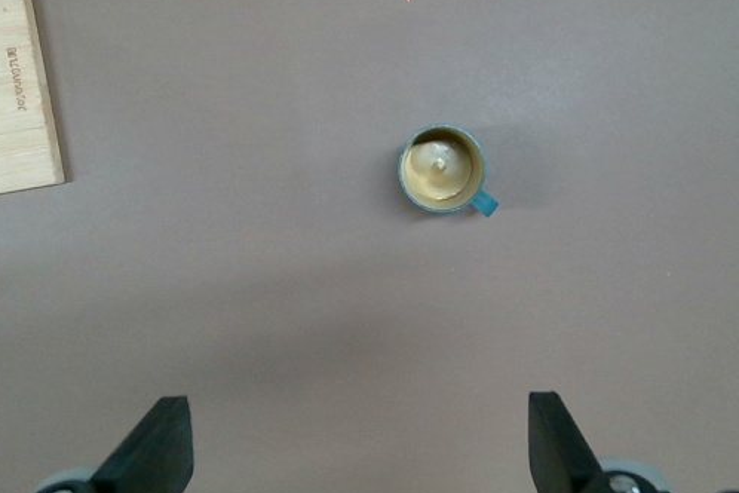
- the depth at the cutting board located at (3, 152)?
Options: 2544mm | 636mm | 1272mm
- 636mm
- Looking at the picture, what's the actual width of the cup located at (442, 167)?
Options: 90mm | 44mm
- 90mm
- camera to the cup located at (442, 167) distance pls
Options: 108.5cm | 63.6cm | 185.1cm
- 63.6cm
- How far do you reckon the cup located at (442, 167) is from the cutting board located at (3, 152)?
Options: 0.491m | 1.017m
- 0.491m
